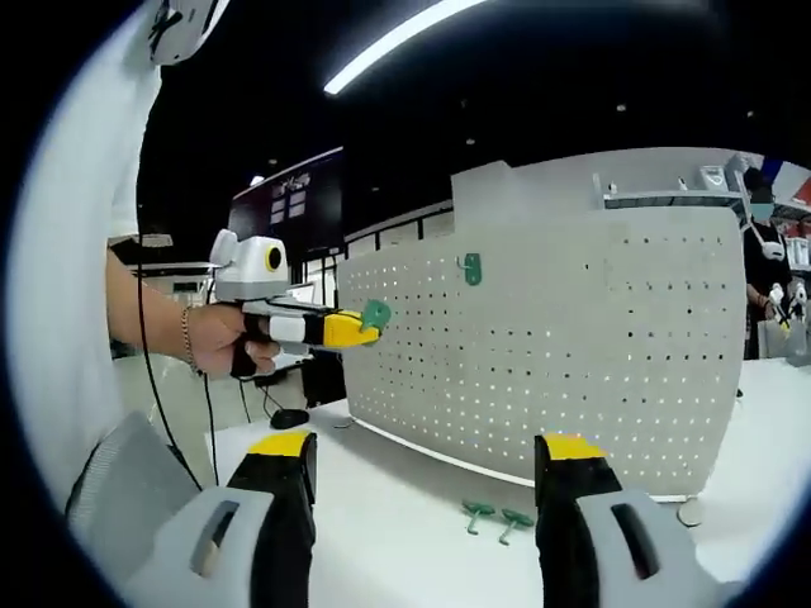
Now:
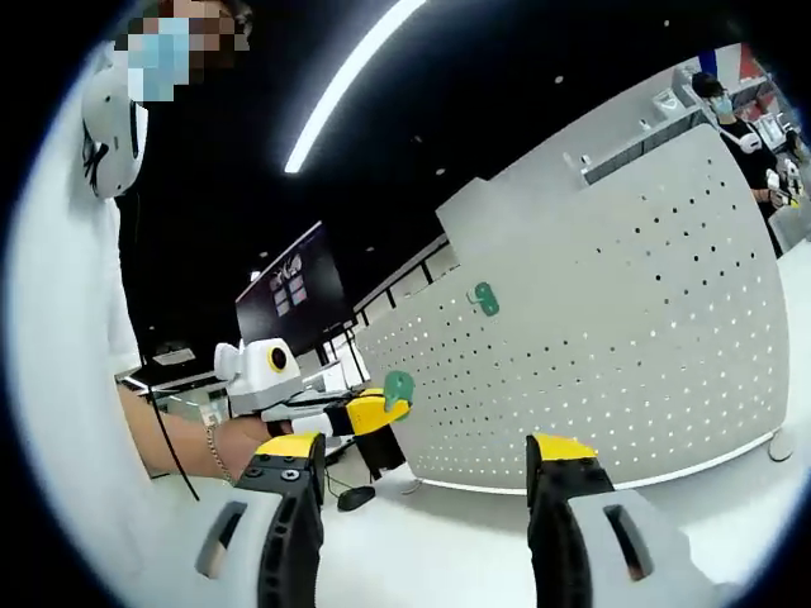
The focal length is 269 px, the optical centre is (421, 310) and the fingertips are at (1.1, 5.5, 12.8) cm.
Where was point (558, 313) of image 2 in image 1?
[533, 304]
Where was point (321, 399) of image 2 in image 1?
[301, 306]
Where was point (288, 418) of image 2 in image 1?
[267, 314]
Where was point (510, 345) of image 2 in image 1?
[479, 317]
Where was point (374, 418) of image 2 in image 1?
[346, 336]
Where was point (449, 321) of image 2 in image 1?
[431, 276]
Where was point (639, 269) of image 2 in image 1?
[617, 298]
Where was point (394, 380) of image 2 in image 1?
[373, 308]
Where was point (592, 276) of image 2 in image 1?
[574, 287]
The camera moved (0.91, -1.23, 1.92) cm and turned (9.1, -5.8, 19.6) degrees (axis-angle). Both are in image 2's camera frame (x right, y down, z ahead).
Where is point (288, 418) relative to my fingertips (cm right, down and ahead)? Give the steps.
In image 1: (267, 314)
Lens distortion: too large to triangulate
Estimated depth ≈ 19.1 cm
Right of the camera ≈ -11.1 cm
Down from the camera ≈ 9.0 cm
From the fingertips = (right, down, depth) − fingertips = (-11.1, 9.0, 19.1) − (1.1, 5.5, 12.8) = (-12.2, 3.5, 6.3) cm
Would closing now pinch that exact spot? no
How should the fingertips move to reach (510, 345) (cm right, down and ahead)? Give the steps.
In image 1: (479, 317)
Lens distortion: too large to triangulate
Estimated depth ≈ 32.9 cm
Right of the camera ≈ 11.3 cm
Down from the camera ≈ 4.4 cm
From the fingertips = (right, down, depth) − fingertips = (11.3, 4.4, 32.9) − (1.1, 5.5, 12.8) = (10.2, -1.1, 20.1) cm
Would closing now pinch that exact spot? no
